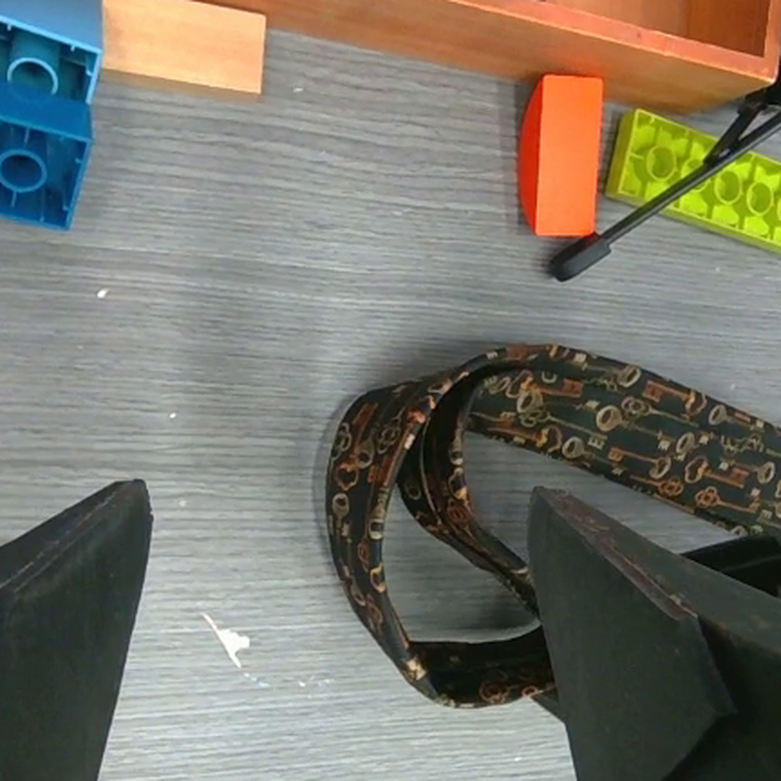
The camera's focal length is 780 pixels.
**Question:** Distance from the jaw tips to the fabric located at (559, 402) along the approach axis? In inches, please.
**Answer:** 4.1 in

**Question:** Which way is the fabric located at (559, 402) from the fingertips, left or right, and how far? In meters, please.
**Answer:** 0.081 m right

